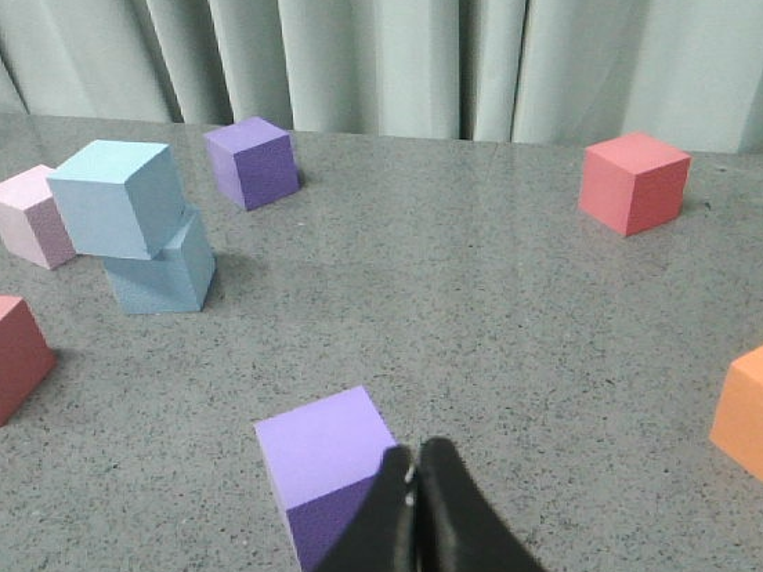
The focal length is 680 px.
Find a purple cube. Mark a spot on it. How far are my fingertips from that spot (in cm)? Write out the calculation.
Where the fingertips would meet: at (430, 495), depth: about 11.7 cm
Purple cube: at (249, 151), depth: about 62.0 cm
Ahead = object depth - fingertip depth = 62.0 - 11.7 = 50.3 cm
Right of the fingertips: about -15.2 cm
Down from the fingertips: about -17.5 cm
Total distance = sqrt(ahead^2 + right^2 + down^2) = sqrt(50.3^2 + (-15.2)^2 + (-17.5)^2) = 55.4 cm
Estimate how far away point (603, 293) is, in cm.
52.5
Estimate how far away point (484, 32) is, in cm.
68.7
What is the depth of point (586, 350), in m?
0.475
